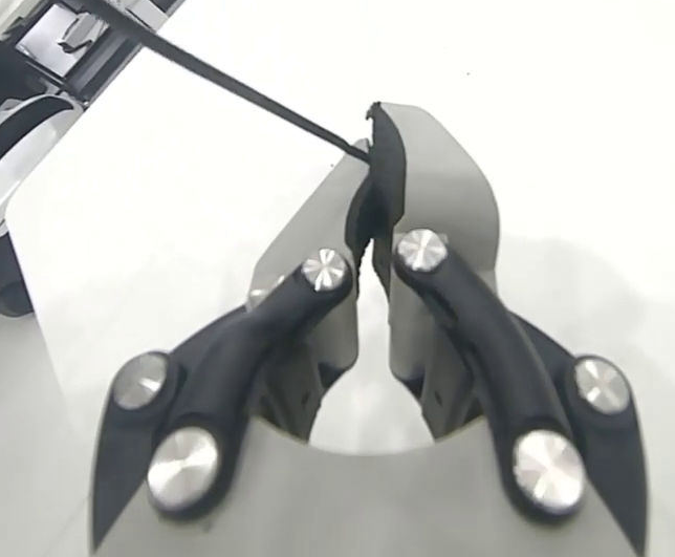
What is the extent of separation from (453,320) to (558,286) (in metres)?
0.12

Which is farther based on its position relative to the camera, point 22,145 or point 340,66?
point 22,145

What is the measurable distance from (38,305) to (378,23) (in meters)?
0.31

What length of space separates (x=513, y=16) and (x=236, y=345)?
23.1 cm

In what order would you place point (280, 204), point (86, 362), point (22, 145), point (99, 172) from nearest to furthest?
point (280, 204)
point (86, 362)
point (99, 172)
point (22, 145)

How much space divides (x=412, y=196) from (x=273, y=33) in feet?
1.02

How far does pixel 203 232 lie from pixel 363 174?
0.709 feet

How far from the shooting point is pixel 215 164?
324mm

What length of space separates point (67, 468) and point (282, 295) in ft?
5.40

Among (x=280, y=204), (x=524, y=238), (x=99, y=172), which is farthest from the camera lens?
(x=99, y=172)

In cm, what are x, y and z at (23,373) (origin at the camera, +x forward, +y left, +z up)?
(176.3, 99.6, -27.2)

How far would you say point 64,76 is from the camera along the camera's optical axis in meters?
2.06

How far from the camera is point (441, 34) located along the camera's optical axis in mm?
244

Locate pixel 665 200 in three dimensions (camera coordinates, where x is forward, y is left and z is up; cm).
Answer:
(16.0, -12.0, 2.7)

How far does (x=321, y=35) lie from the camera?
1.007 ft

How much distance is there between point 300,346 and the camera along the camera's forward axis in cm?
8.4

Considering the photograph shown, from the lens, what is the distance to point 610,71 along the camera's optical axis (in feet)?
0.59

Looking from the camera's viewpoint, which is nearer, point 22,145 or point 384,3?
point 384,3

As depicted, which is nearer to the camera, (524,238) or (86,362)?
(524,238)

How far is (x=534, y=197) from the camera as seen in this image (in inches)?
7.41

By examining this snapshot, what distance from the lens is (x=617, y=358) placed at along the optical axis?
0.521 feet

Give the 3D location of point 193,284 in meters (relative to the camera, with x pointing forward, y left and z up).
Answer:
(0.290, 0.079, 0.000)

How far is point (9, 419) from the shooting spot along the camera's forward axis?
1725mm
